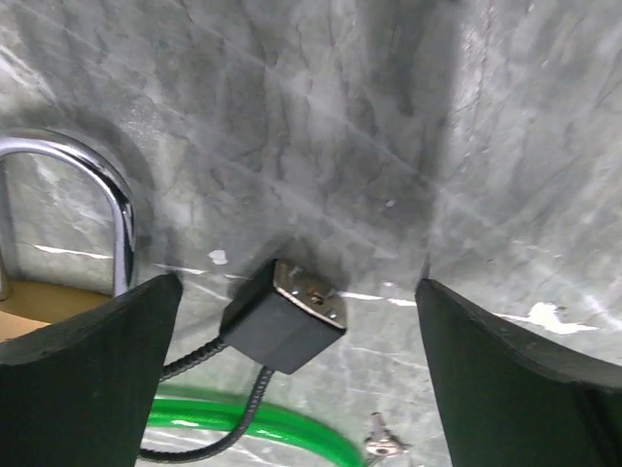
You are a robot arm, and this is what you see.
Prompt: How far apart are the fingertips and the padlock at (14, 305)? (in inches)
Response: 3.9

